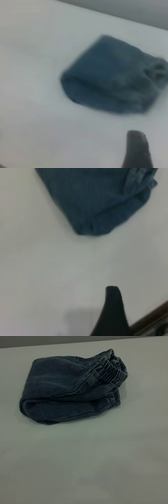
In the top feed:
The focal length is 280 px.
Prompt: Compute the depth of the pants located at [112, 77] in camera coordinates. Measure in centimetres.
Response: 68.5

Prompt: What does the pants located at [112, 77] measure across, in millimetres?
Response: 233

